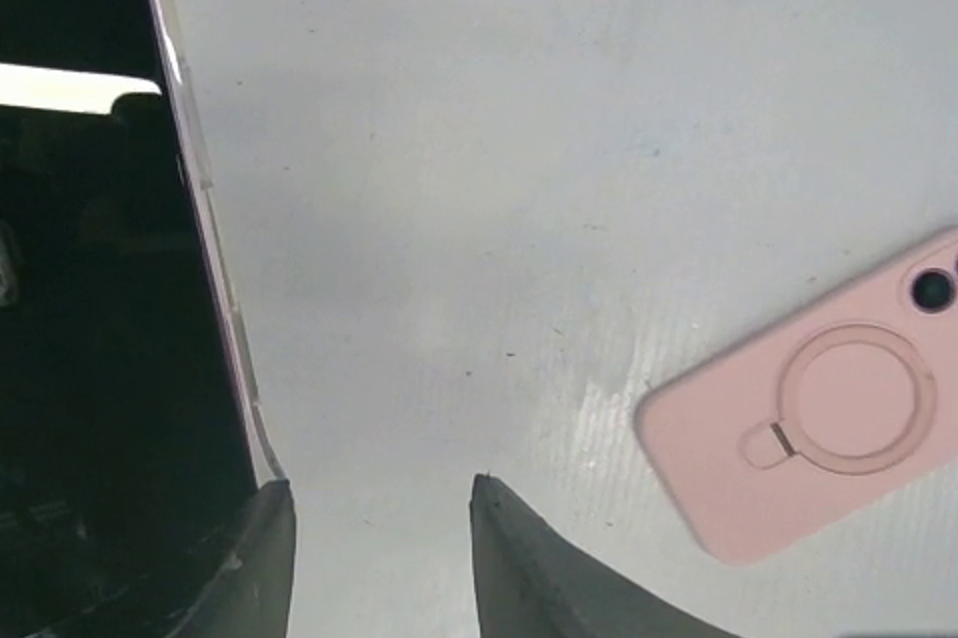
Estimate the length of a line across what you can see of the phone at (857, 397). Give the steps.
Actual size: about 7.6 cm
Endpoints: (810, 307), (903, 484)
Size in pixels = sqrt((903 - 810)^2 + (484 - 307)^2) = 200 px
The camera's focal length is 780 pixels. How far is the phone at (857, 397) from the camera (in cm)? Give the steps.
Depth = focal length * actual size / size in pixels = 780 * 7.6 / 200 = 29.6 cm
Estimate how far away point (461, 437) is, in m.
0.32
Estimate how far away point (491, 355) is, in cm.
31.5
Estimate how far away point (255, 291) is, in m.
0.33
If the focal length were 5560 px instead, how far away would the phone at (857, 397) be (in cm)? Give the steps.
Depth = focal length * actual size / size in pixels = 5560 * 7.6 / 200 = 211.3 cm
